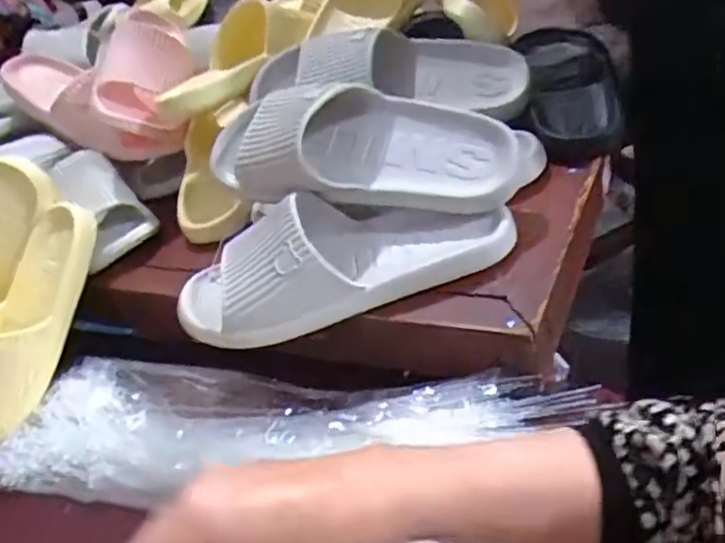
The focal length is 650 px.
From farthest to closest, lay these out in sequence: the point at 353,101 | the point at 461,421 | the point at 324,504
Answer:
the point at 353,101, the point at 461,421, the point at 324,504

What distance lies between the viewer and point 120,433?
0.57 m

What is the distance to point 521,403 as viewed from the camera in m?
0.47

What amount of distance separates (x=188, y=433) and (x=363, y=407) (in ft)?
0.48

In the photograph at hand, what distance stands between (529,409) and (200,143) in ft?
1.49

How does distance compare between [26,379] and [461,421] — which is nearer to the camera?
[461,421]

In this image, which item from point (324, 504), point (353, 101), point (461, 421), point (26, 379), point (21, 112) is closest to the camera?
point (324, 504)

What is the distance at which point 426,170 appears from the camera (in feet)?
1.74

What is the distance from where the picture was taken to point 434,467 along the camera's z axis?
31.0 cm

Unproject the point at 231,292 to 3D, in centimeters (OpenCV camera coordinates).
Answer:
(-10.4, 1.7, 52.5)

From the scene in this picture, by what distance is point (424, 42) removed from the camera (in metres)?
0.65

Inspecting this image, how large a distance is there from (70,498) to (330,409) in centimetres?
22.7

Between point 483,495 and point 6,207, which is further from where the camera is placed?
point 6,207

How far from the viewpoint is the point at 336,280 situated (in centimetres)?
49.5

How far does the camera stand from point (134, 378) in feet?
2.03

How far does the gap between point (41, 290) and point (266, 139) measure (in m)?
0.29

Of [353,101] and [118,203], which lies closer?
[353,101]

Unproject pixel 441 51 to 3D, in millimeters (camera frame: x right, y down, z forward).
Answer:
(80, -223, 658)

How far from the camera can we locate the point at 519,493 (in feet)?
1.04

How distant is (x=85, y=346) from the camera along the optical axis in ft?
2.52

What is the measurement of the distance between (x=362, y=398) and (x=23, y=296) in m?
0.36

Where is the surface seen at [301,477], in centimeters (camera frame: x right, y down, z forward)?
(-2.7, 9.4, 29.8)

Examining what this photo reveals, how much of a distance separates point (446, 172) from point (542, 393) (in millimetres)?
190
